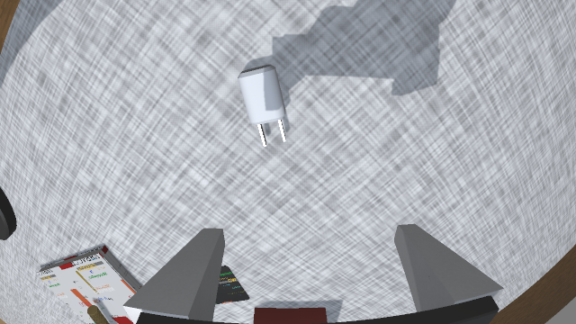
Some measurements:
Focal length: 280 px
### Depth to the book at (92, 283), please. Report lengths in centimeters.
24.3 centimeters.

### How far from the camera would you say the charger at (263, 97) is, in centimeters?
15.6 centimeters.

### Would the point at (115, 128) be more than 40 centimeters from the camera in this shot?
No.

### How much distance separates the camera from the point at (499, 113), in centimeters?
17.9 centimeters.

